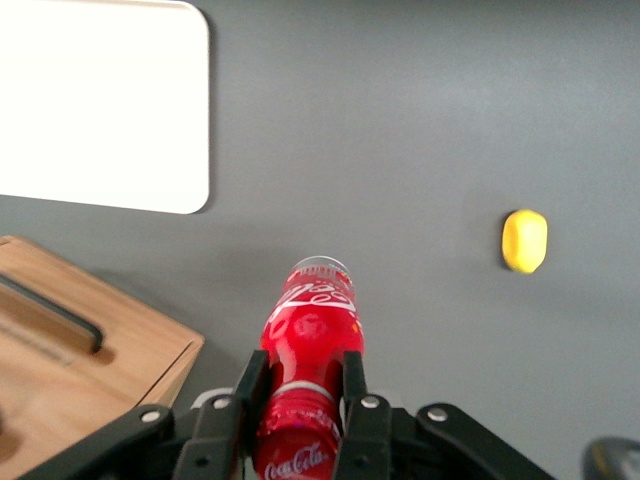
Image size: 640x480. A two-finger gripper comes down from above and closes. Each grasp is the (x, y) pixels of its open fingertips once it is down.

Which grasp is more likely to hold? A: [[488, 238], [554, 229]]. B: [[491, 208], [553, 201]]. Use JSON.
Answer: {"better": "A", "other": "slips"}

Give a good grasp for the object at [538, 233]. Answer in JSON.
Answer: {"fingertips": [[492, 236], [548, 244]]}

